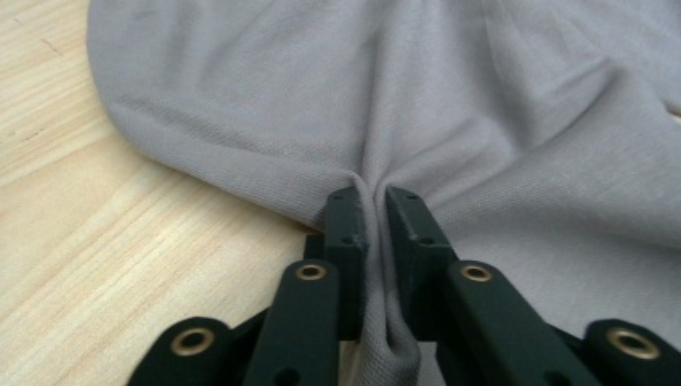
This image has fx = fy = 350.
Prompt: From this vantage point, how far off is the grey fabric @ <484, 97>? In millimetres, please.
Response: 152 millimetres.

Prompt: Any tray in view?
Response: No.

